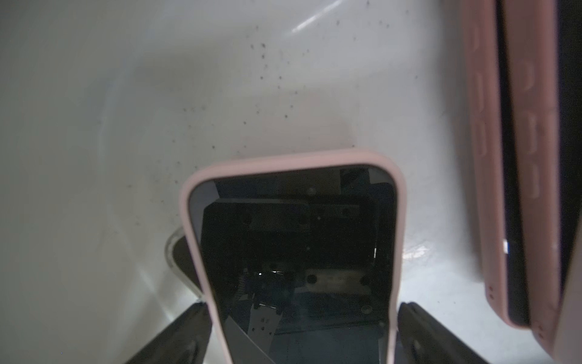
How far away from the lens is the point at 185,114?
0.251 feet

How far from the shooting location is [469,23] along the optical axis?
0.058m

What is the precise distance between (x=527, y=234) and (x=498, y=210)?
0.010 meters

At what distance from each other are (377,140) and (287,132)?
0.115 ft

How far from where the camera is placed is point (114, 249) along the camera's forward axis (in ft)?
0.325

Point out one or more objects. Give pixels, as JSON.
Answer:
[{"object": "pink-cased phone", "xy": [296, 252]}, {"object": "clear-cased phone", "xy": [176, 252]}]

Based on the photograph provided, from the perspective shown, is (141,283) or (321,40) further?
(141,283)

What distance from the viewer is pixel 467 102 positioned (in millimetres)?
73

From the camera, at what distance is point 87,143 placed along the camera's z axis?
81 millimetres

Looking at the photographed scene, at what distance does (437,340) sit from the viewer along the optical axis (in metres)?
0.068

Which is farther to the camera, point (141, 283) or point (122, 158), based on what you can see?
point (141, 283)

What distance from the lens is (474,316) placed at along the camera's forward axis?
0.106 m

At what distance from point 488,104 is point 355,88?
39mm

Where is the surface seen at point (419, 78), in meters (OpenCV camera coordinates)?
(0.042, -0.037, 0.071)

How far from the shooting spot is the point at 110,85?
0.074m

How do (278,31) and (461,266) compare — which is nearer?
(278,31)

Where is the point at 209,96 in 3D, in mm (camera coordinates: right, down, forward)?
(-32, -33, 74)

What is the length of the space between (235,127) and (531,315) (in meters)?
0.133
